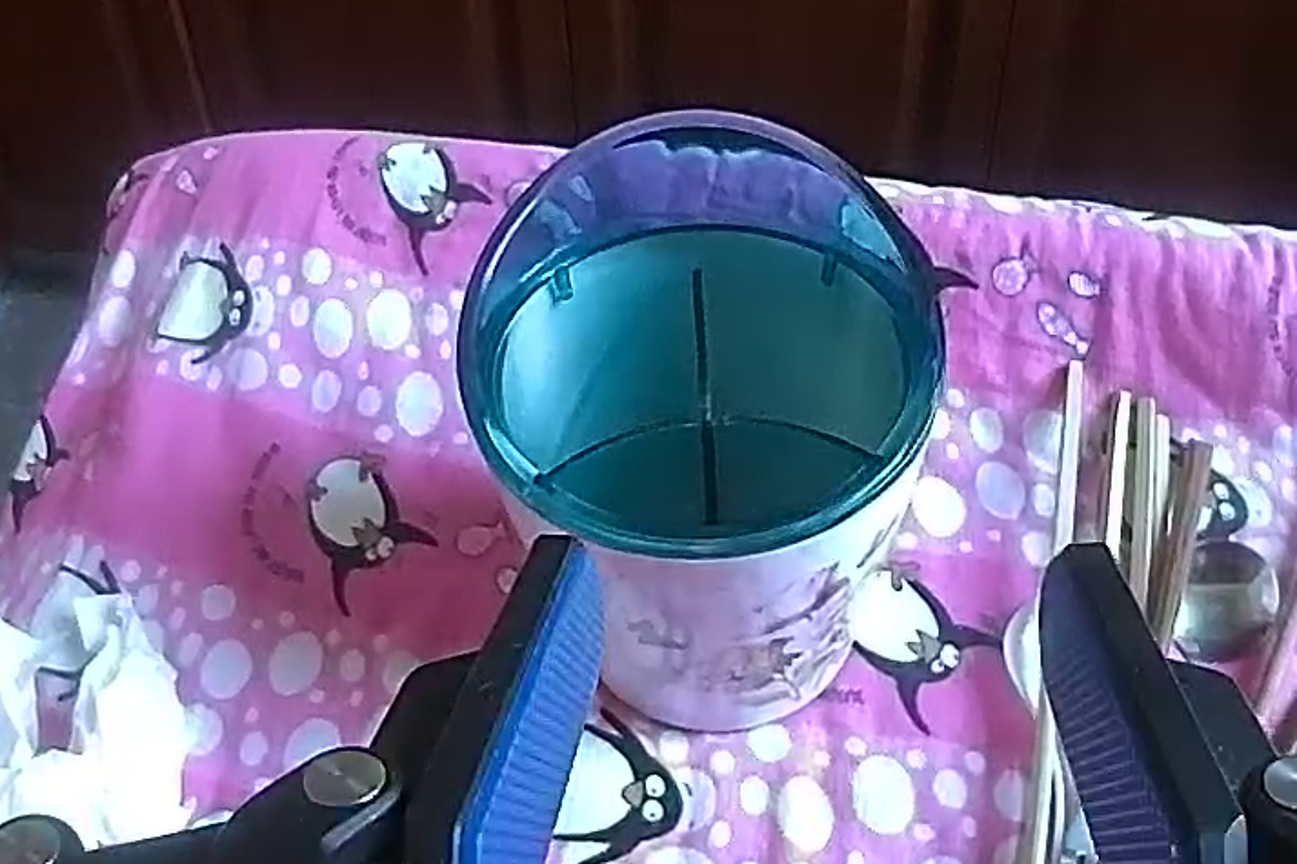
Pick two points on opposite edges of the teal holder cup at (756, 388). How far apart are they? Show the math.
True size ≈ 11.9 cm
Edges: (519, 520), (935, 290)
Size in pixels = √((935 − 519)² + (520 − 290)²) = 475 px
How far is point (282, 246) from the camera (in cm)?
41.7
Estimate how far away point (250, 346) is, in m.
0.40
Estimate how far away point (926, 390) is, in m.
0.27
